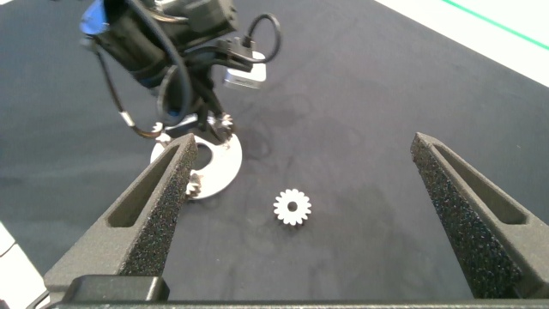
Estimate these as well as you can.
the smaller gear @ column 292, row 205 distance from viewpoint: 40 cm
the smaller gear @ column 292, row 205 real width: 5 cm
